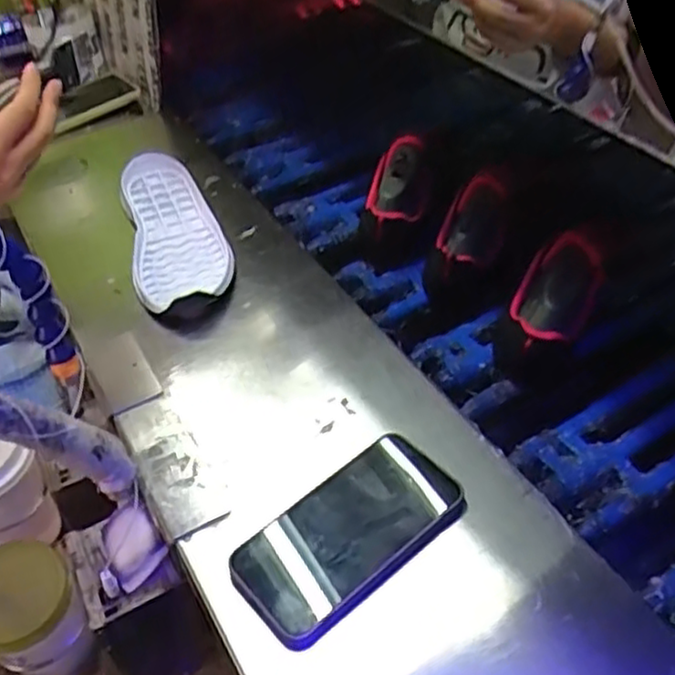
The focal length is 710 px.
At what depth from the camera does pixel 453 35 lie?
39.97 inches

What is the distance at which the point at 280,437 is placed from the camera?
22.40 inches

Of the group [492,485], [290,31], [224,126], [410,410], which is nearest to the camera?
[492,485]

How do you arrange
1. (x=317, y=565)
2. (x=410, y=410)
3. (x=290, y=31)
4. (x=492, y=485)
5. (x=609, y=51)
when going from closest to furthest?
(x=317, y=565)
(x=492, y=485)
(x=410, y=410)
(x=609, y=51)
(x=290, y=31)

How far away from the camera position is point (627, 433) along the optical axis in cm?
61.0

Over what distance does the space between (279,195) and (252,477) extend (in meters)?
0.485

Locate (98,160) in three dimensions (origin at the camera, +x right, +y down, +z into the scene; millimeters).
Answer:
(-350, -260, 1042)

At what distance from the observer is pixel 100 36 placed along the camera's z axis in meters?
1.101

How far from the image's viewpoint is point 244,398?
59.9 cm

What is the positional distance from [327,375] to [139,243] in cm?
27.6

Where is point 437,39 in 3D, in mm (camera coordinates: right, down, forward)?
(149, -443, 1056)

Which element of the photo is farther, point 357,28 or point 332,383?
point 357,28

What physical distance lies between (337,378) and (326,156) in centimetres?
47.1

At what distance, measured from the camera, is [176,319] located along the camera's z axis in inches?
26.43

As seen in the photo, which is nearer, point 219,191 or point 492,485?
point 492,485

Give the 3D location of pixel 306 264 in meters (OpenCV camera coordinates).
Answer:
(-0.033, -0.077, 0.741)

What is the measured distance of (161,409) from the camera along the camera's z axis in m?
0.598

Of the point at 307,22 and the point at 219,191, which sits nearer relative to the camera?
the point at 219,191

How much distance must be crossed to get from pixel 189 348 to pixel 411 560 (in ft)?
0.938

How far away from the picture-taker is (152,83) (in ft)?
3.286

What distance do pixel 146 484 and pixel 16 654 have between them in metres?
0.153

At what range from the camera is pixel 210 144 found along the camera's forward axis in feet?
3.419

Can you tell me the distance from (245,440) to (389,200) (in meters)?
0.297
